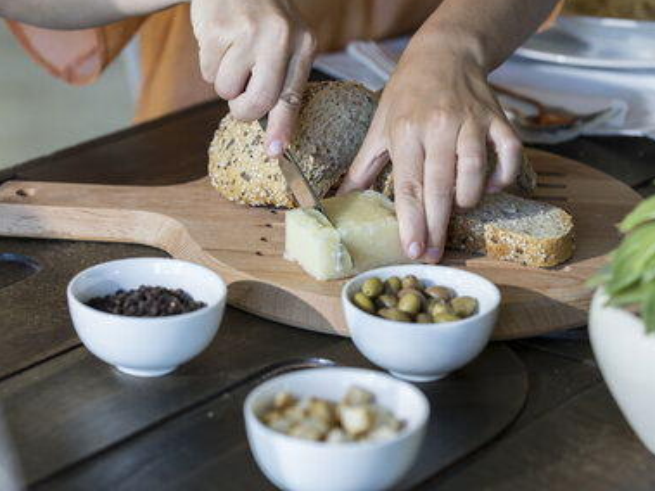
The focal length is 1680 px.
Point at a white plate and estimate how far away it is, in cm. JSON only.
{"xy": [650, 33], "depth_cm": 157.6}
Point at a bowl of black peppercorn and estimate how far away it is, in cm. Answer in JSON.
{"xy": [146, 312], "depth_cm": 103.8}
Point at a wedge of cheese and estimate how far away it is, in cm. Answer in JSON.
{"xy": [346, 235], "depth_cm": 114.3}
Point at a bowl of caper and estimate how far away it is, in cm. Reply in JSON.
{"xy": [420, 318], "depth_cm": 102.3}
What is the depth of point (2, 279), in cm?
119.0
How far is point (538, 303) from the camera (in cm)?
111.4
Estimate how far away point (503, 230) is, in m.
1.173
